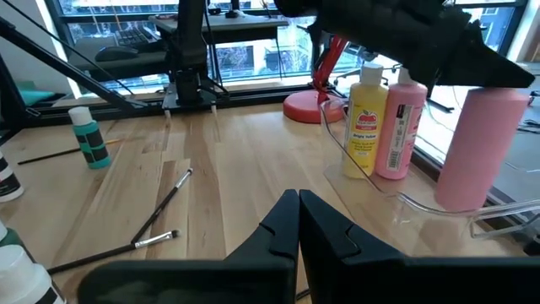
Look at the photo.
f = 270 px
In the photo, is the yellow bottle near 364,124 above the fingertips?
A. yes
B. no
A
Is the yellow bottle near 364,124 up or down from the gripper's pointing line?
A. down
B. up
A
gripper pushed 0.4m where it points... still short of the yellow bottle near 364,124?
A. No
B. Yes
A
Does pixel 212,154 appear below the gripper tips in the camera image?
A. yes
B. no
B
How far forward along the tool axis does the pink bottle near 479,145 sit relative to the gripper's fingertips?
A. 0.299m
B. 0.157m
B
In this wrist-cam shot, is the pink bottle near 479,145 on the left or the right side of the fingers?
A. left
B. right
B
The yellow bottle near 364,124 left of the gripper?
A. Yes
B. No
B
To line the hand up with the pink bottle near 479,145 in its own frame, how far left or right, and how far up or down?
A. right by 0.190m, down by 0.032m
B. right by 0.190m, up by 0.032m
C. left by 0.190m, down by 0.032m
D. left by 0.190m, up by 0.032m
A
